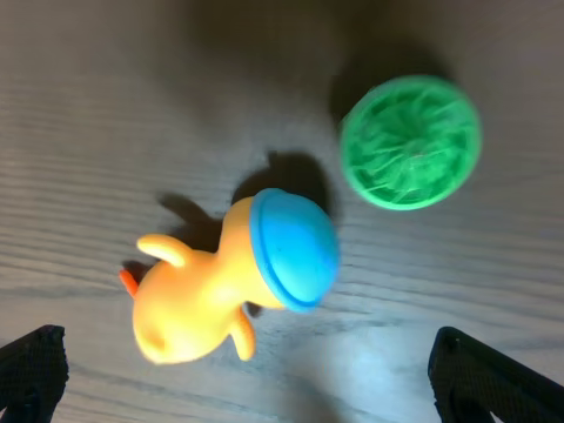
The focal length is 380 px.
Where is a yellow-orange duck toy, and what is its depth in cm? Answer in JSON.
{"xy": [272, 268], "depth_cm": 14.5}
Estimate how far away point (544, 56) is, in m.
0.152
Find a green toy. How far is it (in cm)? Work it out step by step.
Location: (410, 133)
Edge pixels: (342, 143), (479, 143)
Size in the image = 479 - 342 = 137 px
Actual size ≈ 5.1 cm
Depth = focal length * actual size / size in the image = 380 * 5.1 / 137 = 14.1 cm
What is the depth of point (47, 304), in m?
0.233
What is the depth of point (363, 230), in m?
0.186
